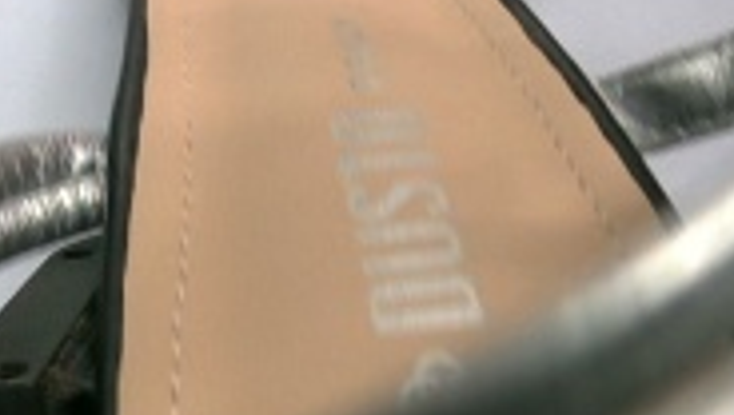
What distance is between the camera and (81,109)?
14.9 centimetres

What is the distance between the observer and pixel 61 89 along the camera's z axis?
5.95 inches

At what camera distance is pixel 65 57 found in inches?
6.11

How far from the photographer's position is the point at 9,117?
147 millimetres
